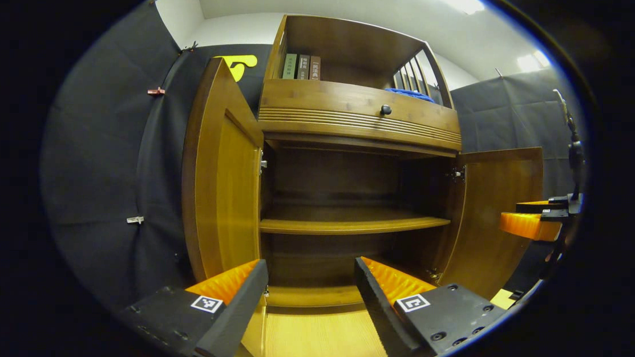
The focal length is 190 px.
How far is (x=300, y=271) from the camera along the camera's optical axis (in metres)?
0.625

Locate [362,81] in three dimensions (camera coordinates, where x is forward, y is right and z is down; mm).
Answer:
(770, 230, -547)

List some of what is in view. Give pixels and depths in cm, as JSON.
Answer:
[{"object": "wooden shoe cabinet", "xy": [356, 121], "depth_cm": 38.8}, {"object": "dark knob", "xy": [385, 109], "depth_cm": 37.8}]

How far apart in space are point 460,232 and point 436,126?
35.9 centimetres

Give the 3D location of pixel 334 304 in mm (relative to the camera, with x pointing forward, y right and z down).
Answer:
(409, 53, 416)

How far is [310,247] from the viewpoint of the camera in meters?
0.748

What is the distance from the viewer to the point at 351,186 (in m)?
0.754

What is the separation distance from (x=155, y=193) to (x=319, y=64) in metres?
1.006

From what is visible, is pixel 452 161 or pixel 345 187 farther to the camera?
pixel 345 187

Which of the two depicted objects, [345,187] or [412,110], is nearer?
[412,110]

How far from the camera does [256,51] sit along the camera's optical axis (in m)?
0.771

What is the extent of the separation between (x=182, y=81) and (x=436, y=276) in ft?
4.958

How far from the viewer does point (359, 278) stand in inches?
4.94

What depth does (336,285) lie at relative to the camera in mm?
531

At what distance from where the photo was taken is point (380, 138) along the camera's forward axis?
1.293 feet

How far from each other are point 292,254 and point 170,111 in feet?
3.278

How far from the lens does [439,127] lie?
41.3cm

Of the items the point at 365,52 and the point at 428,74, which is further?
the point at 428,74
